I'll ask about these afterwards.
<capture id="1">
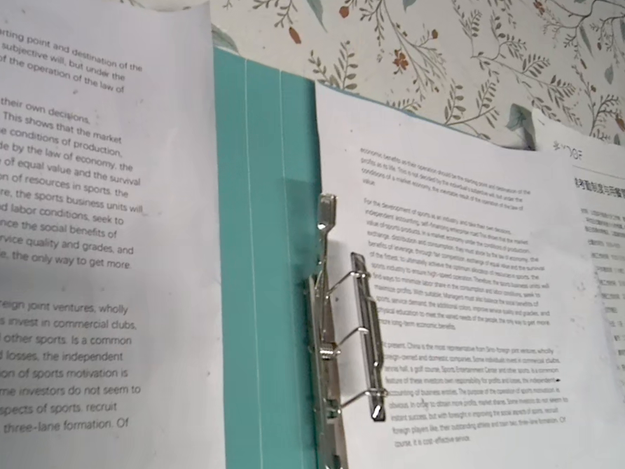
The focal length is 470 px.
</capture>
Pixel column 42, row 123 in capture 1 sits 16.9 cm from the camera.
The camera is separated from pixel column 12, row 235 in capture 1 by 15.0 cm.
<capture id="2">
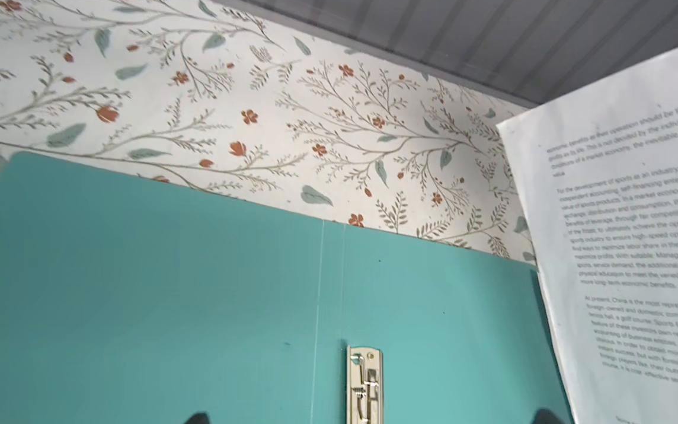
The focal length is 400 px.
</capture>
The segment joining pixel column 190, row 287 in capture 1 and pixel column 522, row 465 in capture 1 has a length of 21.1 cm.
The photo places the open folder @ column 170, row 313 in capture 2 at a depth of 29.4 cm.
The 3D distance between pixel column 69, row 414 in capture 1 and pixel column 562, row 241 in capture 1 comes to 32.8 cm.
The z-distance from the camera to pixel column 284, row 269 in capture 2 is 33.7 cm.
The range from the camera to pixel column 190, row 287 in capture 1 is 18.4 cm.
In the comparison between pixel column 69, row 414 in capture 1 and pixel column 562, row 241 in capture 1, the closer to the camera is pixel column 69, row 414 in capture 1.
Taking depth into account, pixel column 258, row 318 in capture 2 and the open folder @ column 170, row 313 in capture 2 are 6.1 cm apart.
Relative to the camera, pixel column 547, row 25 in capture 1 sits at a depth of 48.4 cm.
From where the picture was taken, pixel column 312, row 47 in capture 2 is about 48.0 cm away.
